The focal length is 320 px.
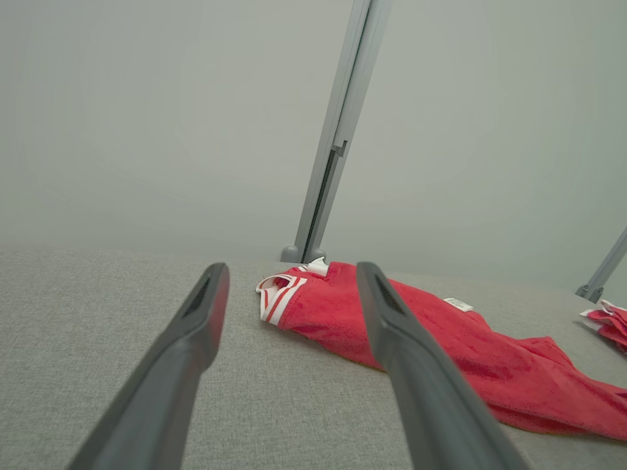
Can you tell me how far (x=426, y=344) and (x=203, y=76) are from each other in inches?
24.98

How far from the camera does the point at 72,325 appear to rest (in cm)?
24.1

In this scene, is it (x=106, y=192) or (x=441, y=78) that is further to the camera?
(x=441, y=78)

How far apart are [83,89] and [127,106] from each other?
72 millimetres

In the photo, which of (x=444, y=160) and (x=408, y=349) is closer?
(x=408, y=349)

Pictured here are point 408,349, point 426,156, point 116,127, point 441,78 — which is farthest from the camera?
point 426,156

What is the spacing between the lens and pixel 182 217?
68.3 centimetres

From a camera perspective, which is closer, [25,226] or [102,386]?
[102,386]

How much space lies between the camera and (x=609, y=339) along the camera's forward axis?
1.461ft

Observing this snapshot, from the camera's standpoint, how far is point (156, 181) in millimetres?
636

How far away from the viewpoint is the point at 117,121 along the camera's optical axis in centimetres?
57.2

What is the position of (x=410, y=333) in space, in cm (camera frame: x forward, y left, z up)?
(7.5, -2.2, -2.3)

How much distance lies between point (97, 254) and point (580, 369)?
1.836 feet

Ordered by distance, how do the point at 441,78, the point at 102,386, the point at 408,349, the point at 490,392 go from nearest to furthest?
the point at 408,349 < the point at 102,386 < the point at 490,392 < the point at 441,78

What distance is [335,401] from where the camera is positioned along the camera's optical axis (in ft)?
0.762

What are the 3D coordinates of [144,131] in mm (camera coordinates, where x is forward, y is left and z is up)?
(591, 317, 194)

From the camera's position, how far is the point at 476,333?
292mm

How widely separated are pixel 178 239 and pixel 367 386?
576 mm

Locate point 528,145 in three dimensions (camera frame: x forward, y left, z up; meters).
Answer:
(0.809, -0.527, 0.219)

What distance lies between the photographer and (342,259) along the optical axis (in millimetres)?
840

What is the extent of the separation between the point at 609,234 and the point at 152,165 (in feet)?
4.298

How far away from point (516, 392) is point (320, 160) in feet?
1.834

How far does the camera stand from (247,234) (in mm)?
740
